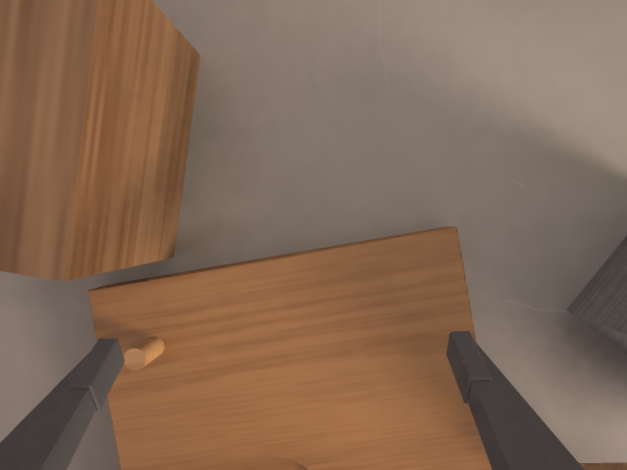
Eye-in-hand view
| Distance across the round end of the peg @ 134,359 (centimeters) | 0.8 |
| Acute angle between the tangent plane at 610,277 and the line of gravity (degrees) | 0 |
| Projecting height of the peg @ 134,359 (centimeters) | 1.6 |
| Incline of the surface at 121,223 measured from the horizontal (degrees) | 90 |
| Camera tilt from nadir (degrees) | 5 |
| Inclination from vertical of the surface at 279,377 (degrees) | 90 |
